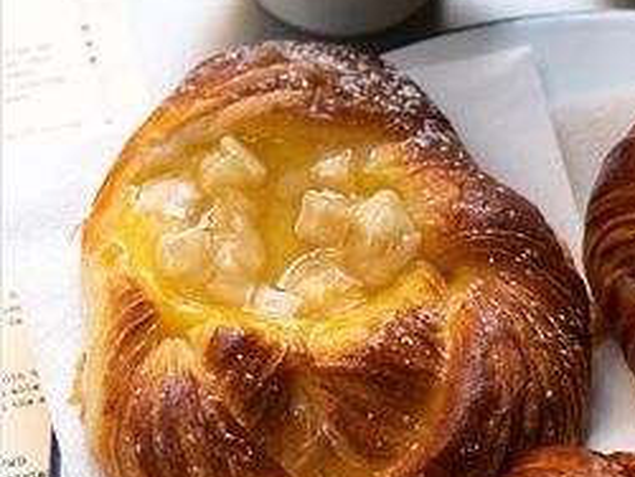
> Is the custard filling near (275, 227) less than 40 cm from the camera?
No
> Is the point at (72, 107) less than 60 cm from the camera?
No
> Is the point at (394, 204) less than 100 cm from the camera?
Yes
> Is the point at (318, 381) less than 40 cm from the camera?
No
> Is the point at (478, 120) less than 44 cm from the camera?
No
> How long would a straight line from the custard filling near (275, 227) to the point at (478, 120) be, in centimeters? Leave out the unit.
8.2
